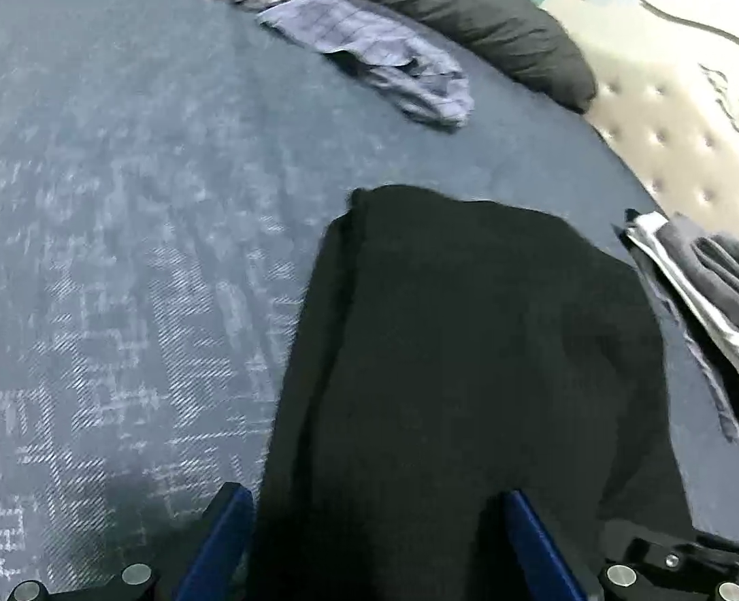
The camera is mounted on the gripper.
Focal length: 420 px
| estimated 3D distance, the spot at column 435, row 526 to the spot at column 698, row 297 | 56.0 cm |
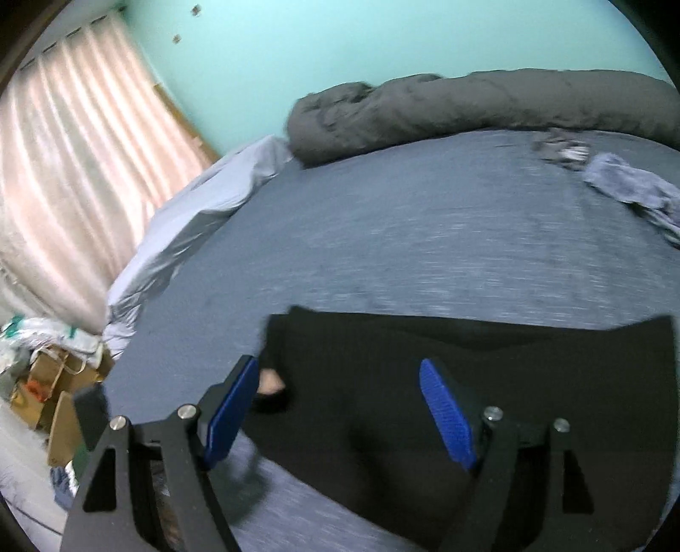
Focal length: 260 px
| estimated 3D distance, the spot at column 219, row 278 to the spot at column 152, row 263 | 35.8 cm |
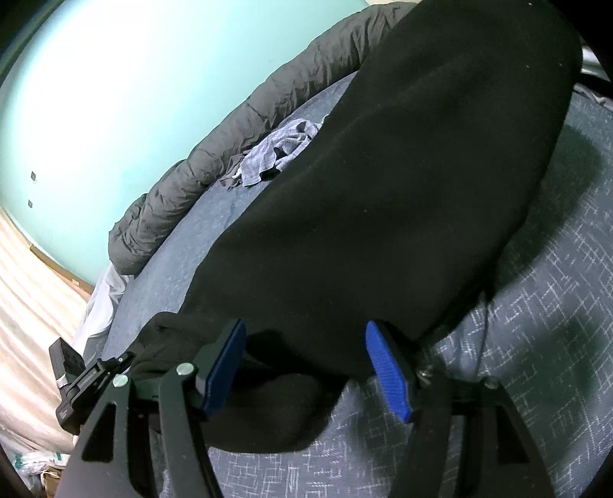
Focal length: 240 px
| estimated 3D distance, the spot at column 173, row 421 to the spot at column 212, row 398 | 1.9 cm |
